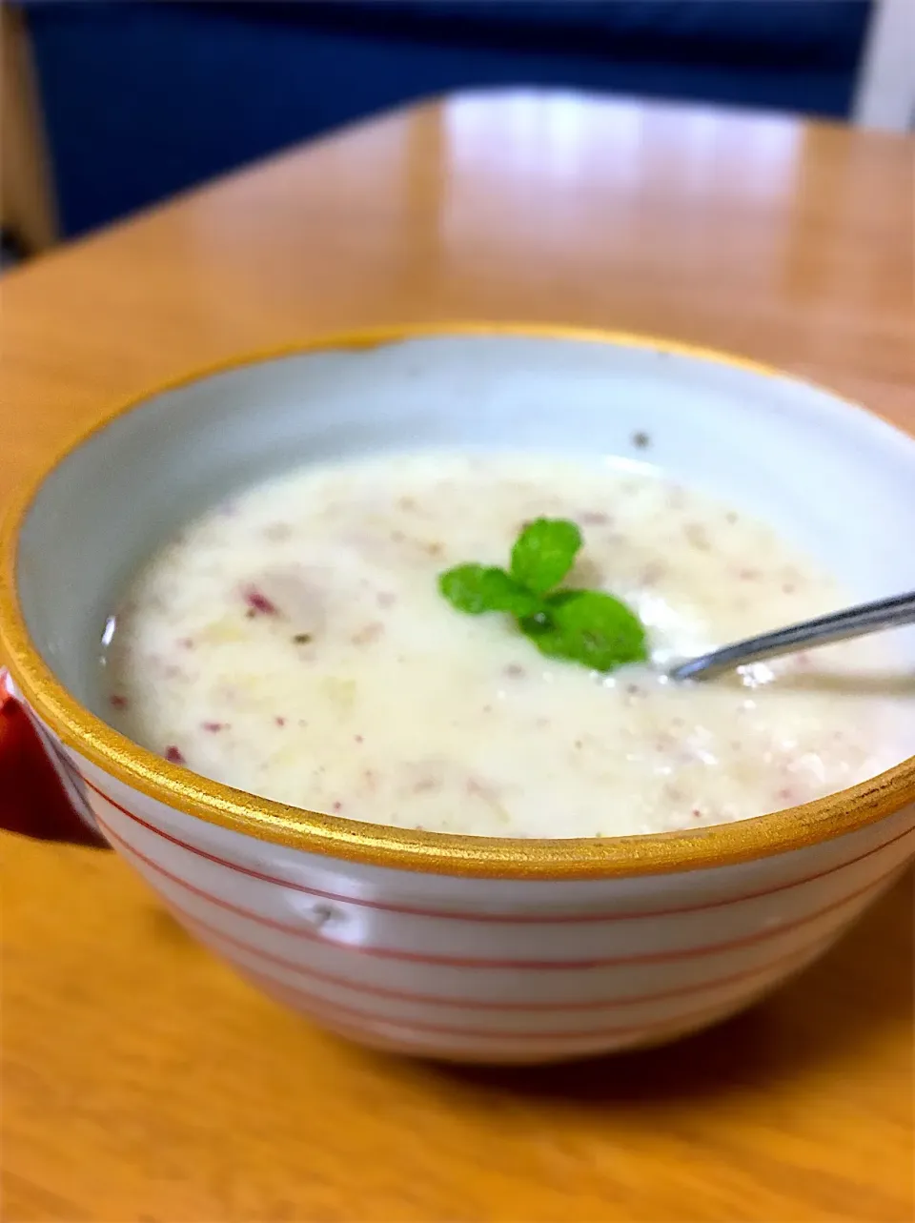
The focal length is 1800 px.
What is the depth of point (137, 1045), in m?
0.230
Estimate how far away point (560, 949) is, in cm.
19.2
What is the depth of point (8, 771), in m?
0.210
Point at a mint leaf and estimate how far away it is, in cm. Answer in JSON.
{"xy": [588, 630], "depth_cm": 25.1}
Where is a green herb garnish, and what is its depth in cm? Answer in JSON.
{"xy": [546, 604], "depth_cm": 25.8}
